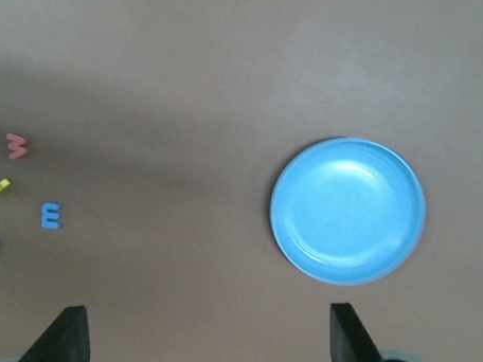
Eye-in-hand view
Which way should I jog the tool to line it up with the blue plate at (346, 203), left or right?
Right.

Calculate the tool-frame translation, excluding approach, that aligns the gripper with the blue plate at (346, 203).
6.4 inches to the right, 1.7 inches down.

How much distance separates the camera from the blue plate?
~21.7 inches.

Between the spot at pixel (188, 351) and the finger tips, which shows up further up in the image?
The finger tips.

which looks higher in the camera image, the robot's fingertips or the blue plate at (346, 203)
The blue plate at (346, 203).

